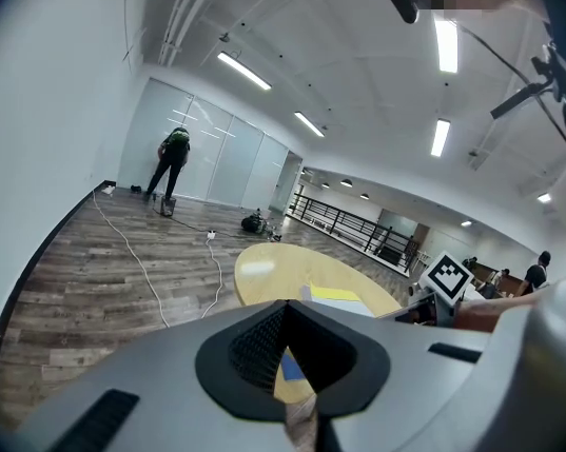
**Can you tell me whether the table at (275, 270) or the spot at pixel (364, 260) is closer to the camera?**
The table at (275, 270)

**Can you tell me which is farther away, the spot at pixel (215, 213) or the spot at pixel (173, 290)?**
The spot at pixel (215, 213)

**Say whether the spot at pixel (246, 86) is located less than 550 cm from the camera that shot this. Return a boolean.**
True

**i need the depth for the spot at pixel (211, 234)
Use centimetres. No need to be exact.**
211 cm

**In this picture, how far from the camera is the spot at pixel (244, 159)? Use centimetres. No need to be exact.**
423 cm

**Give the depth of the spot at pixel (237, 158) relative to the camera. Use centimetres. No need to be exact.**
410 cm

